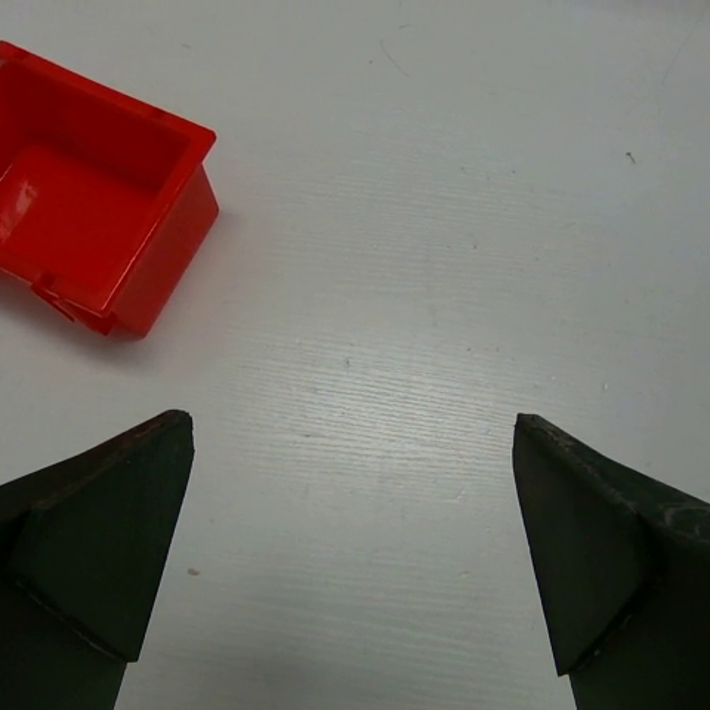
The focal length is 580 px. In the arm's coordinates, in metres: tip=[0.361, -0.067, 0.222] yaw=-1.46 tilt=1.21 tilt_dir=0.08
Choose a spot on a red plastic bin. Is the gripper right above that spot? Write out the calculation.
Red plastic bin: pixel (61, 184)
Spot straight below the gripper: (332, 498)
Offset right in the picture ≈ -0.190 m
Offset up in the picture ≈ 0.204 m
Picture right, in the arm's axes = (cos(yaw), sin(yaw)) = (cos(-1.46), sin(-1.46)) = (0.111, -0.994)
Picture up, in the arm's axes = (-sin(yaw), cos(yaw)) = (0.994, 0.111)
Move = offset right × picture right + offset up × picture up = -0.190 × (0.111, -0.994) + 0.204 × (0.994, 0.111) = (0.182, 0.212) m
New position = tip + move = (0.361, -0.067) + (0.182, 0.212) = (0.543, 0.145) m
Distance to move = √(0.182² + 0.212²) = 0.279 m
Lined up (within 0.02 m)? 0.279 ≥ 0.02, so no
